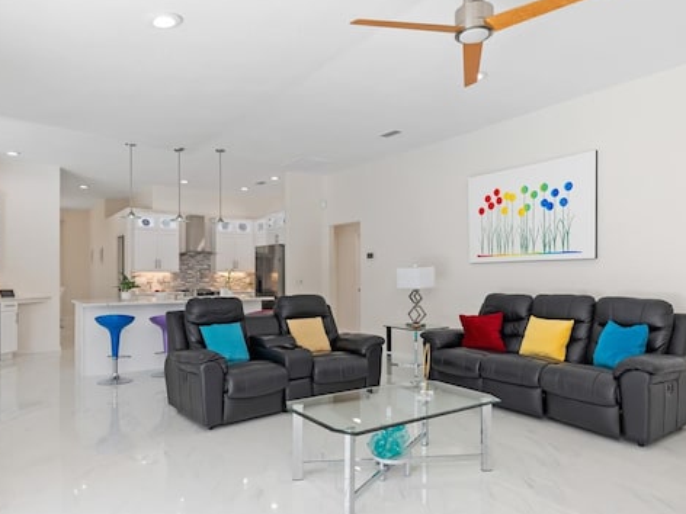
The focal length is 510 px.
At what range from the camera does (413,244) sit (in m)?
7.14

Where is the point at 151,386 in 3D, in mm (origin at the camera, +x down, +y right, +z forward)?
(1409, -2070, 5427)

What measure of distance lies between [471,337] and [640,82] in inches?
109

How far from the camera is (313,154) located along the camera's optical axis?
24.3 feet

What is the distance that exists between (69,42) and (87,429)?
2.91m

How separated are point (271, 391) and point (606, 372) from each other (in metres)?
2.57

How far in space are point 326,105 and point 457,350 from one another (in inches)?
109

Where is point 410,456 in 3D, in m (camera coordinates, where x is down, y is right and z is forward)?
(1.20, 0.40, 3.04)

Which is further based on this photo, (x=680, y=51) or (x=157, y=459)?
(x=680, y=51)

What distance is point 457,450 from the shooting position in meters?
3.49

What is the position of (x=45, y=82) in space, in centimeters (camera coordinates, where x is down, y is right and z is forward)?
(-152, -258, 442)

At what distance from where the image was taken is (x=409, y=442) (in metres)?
3.21

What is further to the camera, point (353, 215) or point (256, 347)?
point (353, 215)

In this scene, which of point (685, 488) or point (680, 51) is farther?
point (680, 51)

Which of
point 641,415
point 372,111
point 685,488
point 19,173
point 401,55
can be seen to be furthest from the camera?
point 19,173

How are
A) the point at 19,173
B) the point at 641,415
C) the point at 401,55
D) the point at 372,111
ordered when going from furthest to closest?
the point at 19,173 → the point at 372,111 → the point at 401,55 → the point at 641,415

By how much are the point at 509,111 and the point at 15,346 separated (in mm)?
7363

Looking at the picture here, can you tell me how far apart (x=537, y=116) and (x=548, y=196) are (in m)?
0.89

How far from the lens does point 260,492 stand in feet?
9.14

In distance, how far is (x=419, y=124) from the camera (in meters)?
5.98

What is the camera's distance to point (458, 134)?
6422mm

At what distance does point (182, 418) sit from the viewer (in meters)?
4.21

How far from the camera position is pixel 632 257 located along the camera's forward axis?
477 centimetres
